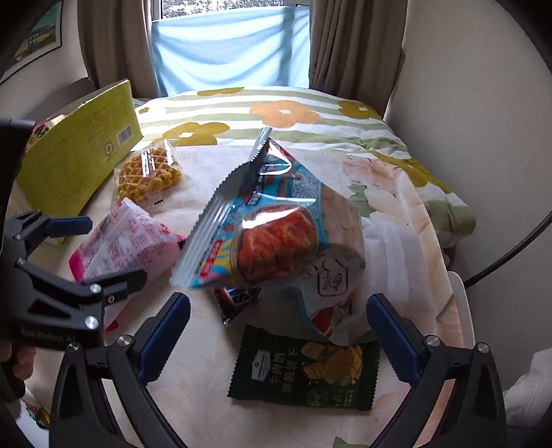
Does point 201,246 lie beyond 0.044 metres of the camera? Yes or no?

yes

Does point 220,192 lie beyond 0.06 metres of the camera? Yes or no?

yes

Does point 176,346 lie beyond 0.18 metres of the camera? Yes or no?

no

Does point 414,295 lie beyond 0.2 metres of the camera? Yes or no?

no

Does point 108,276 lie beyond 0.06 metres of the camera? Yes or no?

yes

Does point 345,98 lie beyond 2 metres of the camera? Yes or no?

no

